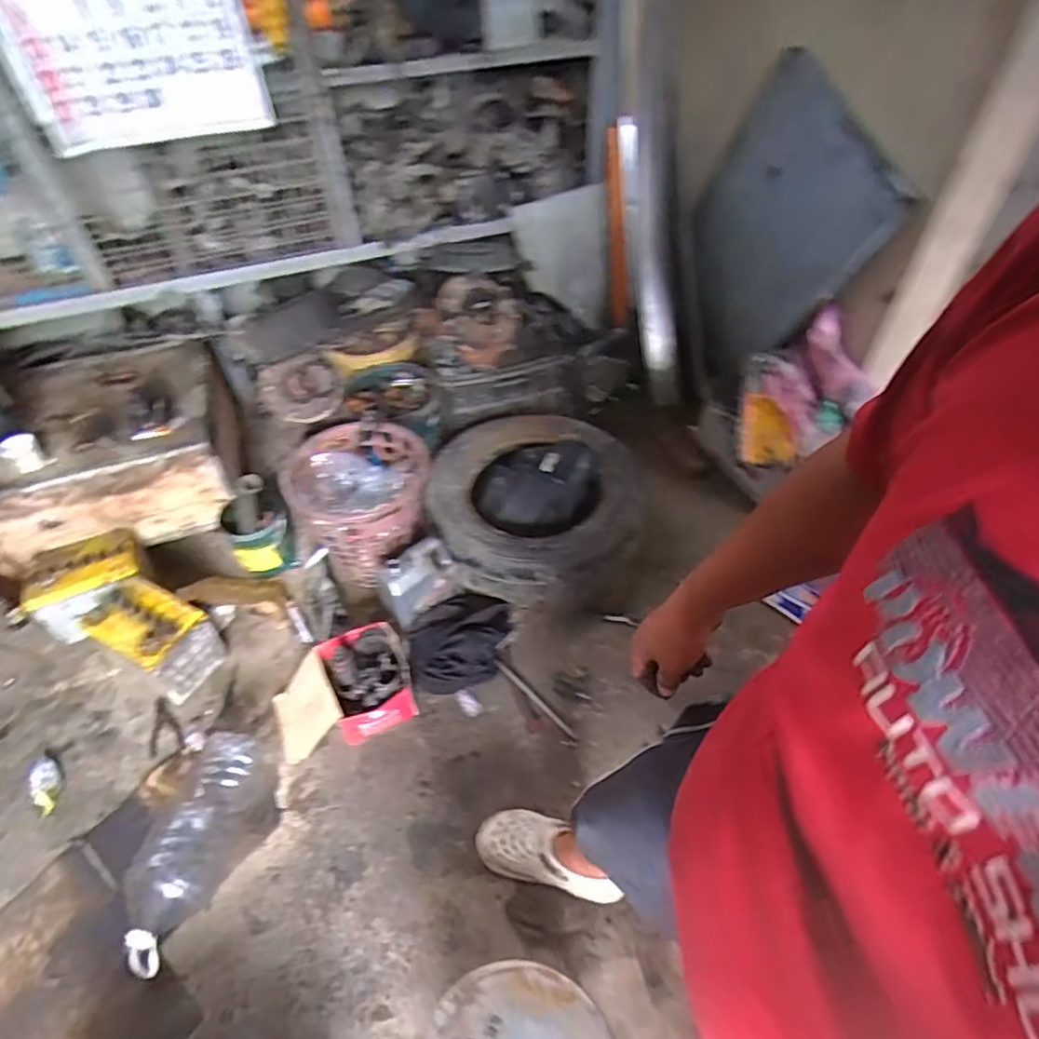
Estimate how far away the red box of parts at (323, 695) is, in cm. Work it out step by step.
Edges: (274, 713), (408, 669)
Physical span: about 33.4 cm
Span in pixels = sqrt((408 - 274)^2 + (713 - 669)^2) = 141 px
Focal length: about 600 px
Distance = focal length * physical span / span in pixels = 600 * 33.4 / 141 = 142.1 cm
